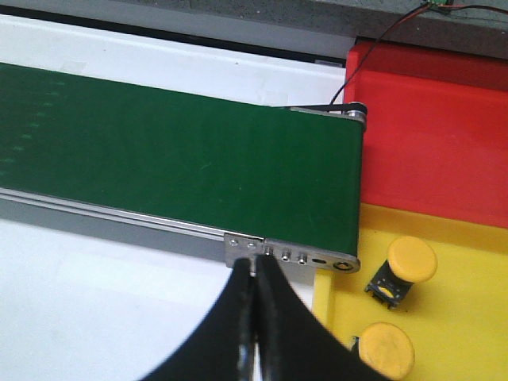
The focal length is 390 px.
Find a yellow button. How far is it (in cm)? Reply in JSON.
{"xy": [411, 258], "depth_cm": 30.8}
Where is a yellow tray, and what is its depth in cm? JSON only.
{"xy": [452, 315], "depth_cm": 35.9}
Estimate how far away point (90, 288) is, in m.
0.367
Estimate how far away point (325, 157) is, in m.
0.371
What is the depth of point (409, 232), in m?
0.400
